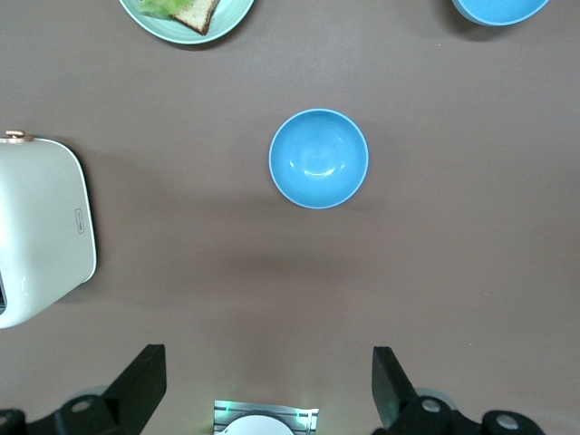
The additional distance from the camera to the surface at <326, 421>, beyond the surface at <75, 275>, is 14.5 centimetres.
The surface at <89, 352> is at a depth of 63.5 centimetres.
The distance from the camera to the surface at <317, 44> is 48.3 centimetres.
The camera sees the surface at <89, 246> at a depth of 54.5 centimetres.
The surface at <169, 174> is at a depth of 53.8 centimetres.
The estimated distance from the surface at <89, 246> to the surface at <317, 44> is 45.7 centimetres.
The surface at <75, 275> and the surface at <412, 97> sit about 56.1 centimetres from each other.
